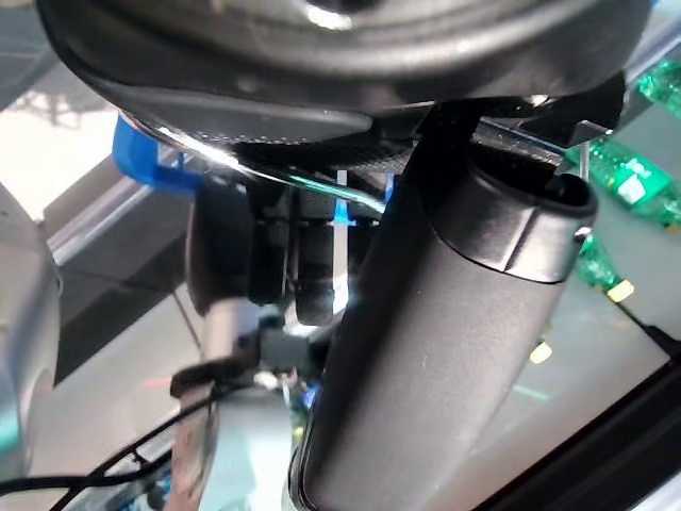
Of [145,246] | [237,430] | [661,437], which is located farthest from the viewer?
[145,246]

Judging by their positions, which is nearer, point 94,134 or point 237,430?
point 237,430

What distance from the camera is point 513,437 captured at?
2.182 ft

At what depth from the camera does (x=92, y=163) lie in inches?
26.19

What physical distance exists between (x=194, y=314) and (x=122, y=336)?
222 mm

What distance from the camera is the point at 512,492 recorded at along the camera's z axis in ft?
2.043

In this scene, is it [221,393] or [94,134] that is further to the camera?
[94,134]

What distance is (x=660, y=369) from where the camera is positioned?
62.3cm

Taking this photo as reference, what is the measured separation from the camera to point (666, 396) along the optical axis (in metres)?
0.578

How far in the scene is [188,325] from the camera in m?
0.860

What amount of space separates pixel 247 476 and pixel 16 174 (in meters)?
0.734

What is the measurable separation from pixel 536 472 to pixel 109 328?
1.026 metres

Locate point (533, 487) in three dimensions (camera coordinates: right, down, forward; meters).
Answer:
(0.320, 0.413, 0.598)

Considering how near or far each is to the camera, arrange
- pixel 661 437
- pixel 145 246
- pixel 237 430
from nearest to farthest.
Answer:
pixel 237 430, pixel 661 437, pixel 145 246

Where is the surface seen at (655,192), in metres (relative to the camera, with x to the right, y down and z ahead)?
(0.438, -0.087, 0.487)

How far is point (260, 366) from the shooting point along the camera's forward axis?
0.209 m

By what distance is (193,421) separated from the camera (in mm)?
198

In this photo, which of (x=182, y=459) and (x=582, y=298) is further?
(x=582, y=298)

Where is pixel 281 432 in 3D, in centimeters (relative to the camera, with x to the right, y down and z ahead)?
(-4.1, 10.7, 20.1)

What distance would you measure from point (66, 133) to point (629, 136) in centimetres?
111.4

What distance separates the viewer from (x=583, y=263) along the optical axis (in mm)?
507

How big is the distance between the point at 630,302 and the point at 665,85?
15.20 inches

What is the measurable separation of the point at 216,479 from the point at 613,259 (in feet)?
2.591
